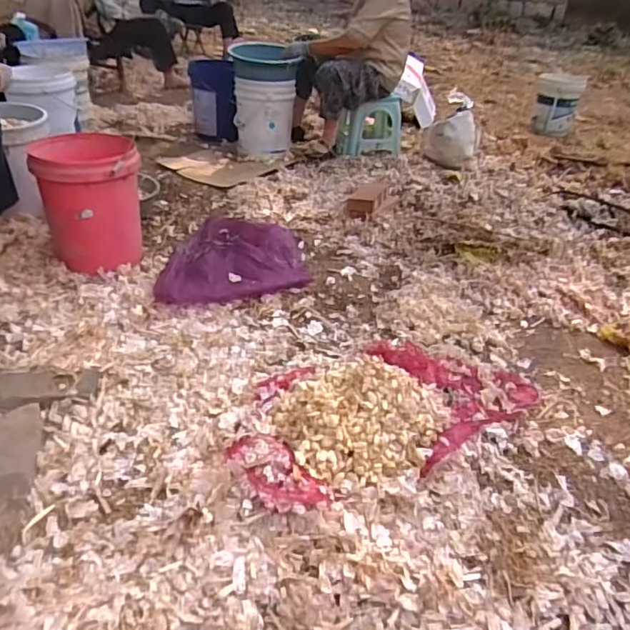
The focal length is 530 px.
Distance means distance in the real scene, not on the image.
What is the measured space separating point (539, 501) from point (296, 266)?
1139mm

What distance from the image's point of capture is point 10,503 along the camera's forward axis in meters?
1.035

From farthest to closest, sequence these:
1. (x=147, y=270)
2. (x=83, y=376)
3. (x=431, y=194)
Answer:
(x=431, y=194) → (x=147, y=270) → (x=83, y=376)

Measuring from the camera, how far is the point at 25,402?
1225 millimetres

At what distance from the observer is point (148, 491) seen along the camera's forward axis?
3.605 feet

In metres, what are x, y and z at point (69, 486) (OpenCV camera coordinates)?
(-0.500, 0.350, 1.082)

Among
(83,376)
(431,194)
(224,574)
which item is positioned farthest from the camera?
(431,194)

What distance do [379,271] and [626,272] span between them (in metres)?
0.945

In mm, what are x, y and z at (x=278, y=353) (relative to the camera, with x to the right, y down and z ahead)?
(-103, 111, 1513)

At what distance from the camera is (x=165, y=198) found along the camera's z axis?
97.49 inches

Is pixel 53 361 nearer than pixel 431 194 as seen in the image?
Yes

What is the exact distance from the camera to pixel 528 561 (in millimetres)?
1035

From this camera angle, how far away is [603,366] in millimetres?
1574

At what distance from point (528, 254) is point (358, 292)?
703 mm

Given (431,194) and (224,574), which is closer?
(224,574)

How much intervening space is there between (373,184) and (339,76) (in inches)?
24.93

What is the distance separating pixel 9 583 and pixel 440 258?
164.9 cm

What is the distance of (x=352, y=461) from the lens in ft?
3.766

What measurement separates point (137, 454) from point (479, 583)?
74.6cm

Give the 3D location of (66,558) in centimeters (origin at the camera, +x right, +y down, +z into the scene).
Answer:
(-44.6, 43.7, 95.2)

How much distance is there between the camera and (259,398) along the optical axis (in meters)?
1.278

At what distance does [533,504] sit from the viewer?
115.6cm

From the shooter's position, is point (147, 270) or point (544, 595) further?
point (147, 270)
